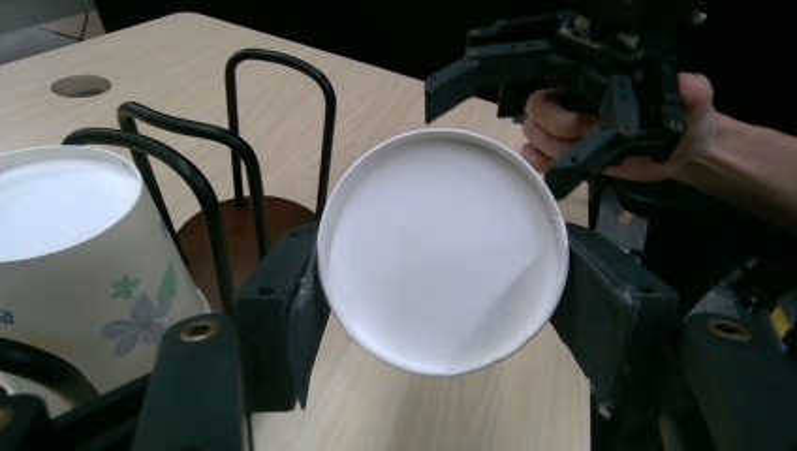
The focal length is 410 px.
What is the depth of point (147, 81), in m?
0.43
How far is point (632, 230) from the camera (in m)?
1.48
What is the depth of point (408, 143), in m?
0.09
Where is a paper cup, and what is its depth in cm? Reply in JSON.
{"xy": [444, 235], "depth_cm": 8.6}
